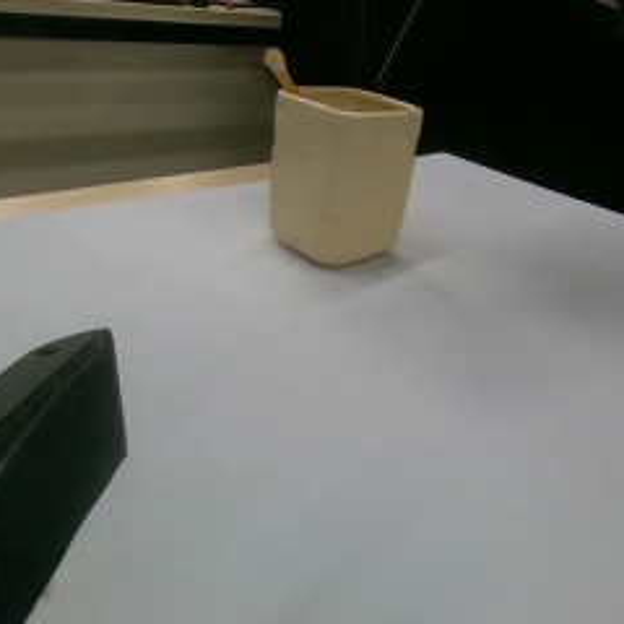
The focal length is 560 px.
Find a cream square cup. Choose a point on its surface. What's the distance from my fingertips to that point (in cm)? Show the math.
Where the fingertips would meet: at (382, 344), depth ≈ 11.2 cm
Cream square cup: at (347, 131), depth ≈ 35.1 cm
Ahead = object depth - fingertip depth = 35.1 - 11.2 = 23.9 cm
Right of the fingertips ≈ 0.1 cm
Down from the fingertips ≈ -11.9 cm
Straight-line distance = sqrt(ahead^2 + right^2 + down^2) = sqrt(23.9^2 + 0.1^2 + (-11.9)^2) = 26.7 cm
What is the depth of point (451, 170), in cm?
68.0
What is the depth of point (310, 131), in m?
0.363
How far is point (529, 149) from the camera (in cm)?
111.8
